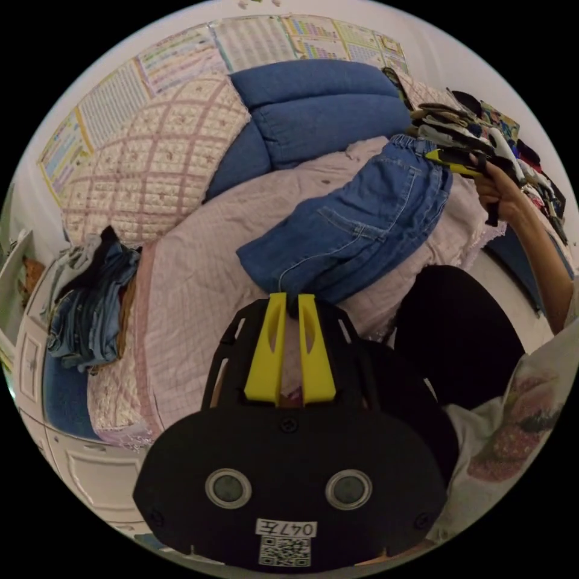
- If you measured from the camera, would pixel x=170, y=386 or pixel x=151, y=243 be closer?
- Pixel x=170, y=386.
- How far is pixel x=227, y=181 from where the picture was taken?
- 1128 millimeters.
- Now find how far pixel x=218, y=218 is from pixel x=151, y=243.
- 736 millimeters.
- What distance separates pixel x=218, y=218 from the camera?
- 988 millimeters.
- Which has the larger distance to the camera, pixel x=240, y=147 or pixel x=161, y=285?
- Pixel x=240, y=147.
